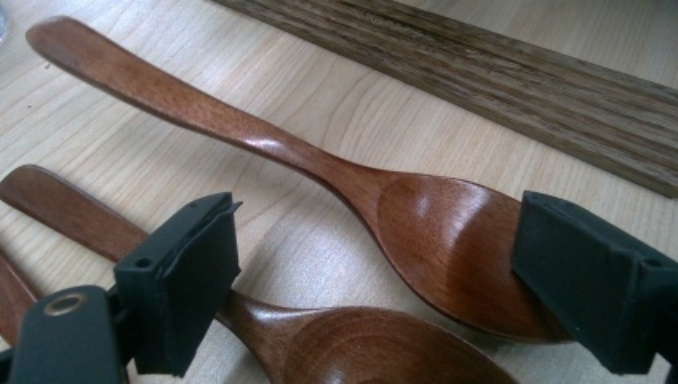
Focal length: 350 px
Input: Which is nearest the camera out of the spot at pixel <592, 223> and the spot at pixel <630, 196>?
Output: The spot at pixel <592, 223>
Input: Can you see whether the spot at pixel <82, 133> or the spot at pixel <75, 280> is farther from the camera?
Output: The spot at pixel <82, 133>
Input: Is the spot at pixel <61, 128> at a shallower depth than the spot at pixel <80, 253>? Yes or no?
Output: No
